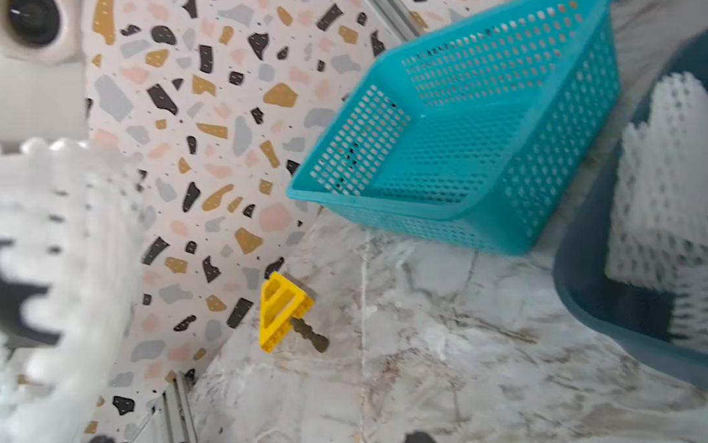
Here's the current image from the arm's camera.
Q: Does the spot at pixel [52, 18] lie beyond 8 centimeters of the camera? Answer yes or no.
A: Yes
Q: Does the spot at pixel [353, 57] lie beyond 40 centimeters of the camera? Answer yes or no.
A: Yes
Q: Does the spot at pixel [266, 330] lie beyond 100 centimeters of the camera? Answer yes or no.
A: No
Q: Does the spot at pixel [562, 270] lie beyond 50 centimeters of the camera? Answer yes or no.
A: No
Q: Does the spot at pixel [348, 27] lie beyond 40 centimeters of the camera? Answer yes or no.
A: Yes
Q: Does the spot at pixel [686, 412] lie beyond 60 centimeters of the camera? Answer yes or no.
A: No
